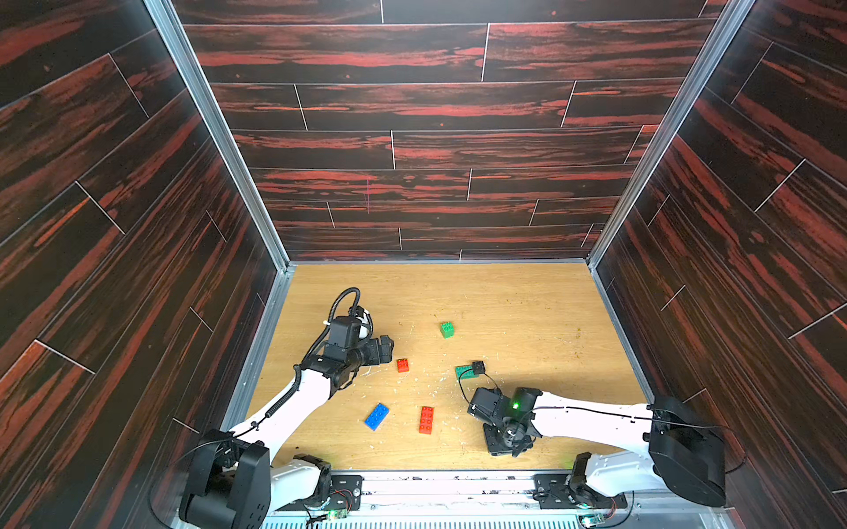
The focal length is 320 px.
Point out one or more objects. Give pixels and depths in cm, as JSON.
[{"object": "red long lego brick", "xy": [426, 415], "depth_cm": 85.6}, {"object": "blue long lego brick", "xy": [378, 414], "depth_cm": 84.8}]
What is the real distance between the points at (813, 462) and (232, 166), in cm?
143.1
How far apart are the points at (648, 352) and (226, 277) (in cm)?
124.2
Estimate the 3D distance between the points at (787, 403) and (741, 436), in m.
0.14
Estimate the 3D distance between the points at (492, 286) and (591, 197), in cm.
42.5
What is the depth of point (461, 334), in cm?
102.6
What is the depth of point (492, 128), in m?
0.86
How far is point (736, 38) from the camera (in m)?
0.70
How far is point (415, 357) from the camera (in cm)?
97.7
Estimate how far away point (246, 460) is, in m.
0.41
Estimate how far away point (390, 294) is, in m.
1.14
